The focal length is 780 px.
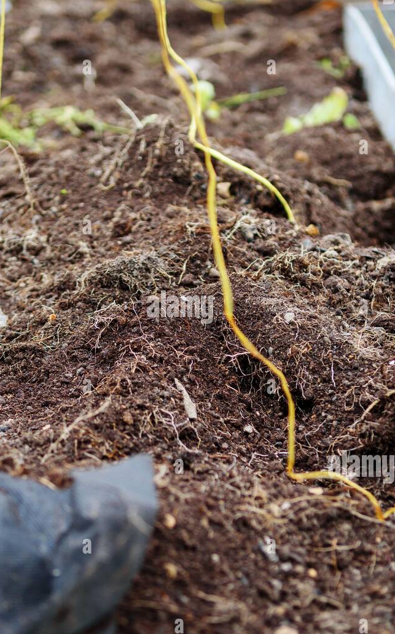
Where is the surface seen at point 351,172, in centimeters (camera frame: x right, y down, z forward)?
(81, -76, 415)

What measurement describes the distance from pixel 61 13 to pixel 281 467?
4.99 metres

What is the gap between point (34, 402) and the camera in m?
2.51

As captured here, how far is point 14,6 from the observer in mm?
6364

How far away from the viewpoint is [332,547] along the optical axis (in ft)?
6.53

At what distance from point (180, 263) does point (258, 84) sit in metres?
2.75

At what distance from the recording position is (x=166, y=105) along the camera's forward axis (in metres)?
4.67

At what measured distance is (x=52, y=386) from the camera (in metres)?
2.57

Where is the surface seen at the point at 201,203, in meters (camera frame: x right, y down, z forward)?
(0.02, -0.48, 3.32)

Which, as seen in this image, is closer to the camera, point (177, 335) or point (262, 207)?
point (177, 335)

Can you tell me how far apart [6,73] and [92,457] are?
396 cm

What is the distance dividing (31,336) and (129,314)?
38 centimetres

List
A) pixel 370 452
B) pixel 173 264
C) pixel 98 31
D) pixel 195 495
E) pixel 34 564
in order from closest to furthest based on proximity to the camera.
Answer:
pixel 34 564
pixel 195 495
pixel 370 452
pixel 173 264
pixel 98 31

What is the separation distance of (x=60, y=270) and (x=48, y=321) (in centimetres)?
33

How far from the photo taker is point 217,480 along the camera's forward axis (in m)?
2.13

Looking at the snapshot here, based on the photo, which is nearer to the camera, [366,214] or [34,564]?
[34,564]

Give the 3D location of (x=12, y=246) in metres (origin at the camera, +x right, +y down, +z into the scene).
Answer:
(-0.78, -0.30, 3.29)

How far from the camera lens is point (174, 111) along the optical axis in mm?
4552

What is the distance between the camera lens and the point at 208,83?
16.1ft

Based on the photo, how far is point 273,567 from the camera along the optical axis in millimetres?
1907

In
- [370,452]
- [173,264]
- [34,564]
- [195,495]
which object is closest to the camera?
[34,564]

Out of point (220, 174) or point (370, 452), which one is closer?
point (370, 452)

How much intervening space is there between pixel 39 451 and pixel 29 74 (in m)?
3.83
